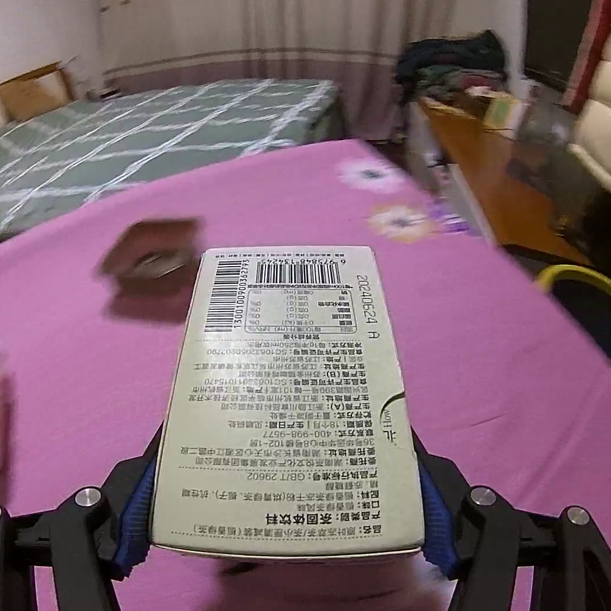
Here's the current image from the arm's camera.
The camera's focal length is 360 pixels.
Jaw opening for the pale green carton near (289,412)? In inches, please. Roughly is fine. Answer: About 3in.
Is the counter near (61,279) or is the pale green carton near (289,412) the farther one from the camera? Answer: The counter.
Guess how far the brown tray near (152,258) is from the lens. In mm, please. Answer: It's roughly 235mm from the lens.
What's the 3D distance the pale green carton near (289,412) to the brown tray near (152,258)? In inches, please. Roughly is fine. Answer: ~7in
